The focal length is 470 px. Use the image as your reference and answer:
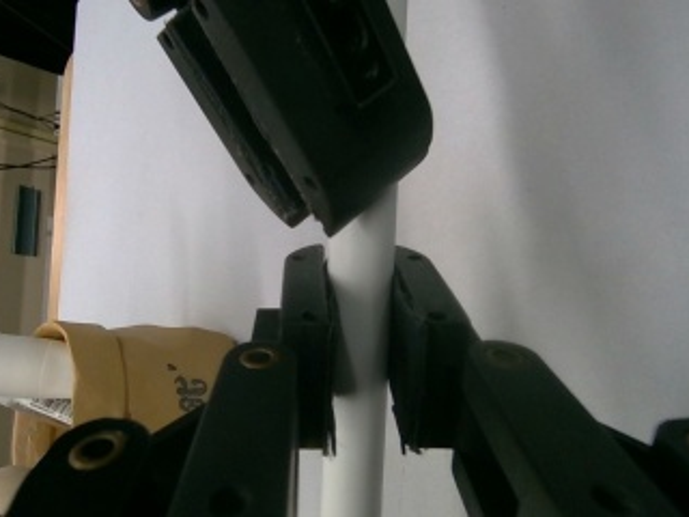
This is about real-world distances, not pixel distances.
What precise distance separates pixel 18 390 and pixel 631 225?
0.699 feet

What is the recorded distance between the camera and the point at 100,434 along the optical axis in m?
0.056

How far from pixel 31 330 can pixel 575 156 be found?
4.930 ft

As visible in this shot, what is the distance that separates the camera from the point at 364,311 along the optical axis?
0.081 meters

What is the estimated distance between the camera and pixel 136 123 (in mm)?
328

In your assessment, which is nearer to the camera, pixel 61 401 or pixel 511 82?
pixel 511 82

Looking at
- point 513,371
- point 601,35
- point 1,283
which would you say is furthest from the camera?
point 1,283

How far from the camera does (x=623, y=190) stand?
0.417ft

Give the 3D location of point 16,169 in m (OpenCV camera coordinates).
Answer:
(-0.995, -0.271, 1.328)

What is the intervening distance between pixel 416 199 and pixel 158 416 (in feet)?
0.412

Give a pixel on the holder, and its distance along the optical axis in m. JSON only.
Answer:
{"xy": [138, 365], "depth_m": 0.174}

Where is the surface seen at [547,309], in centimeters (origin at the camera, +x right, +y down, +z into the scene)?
(5.6, 1.4, 13.5)

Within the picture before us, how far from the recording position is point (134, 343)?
7.09 inches

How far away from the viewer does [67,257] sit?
38.5cm

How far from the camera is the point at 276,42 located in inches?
2.05

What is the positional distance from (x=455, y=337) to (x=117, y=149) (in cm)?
34.5

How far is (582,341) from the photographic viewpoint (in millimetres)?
129

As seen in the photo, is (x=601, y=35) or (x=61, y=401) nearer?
(x=601, y=35)
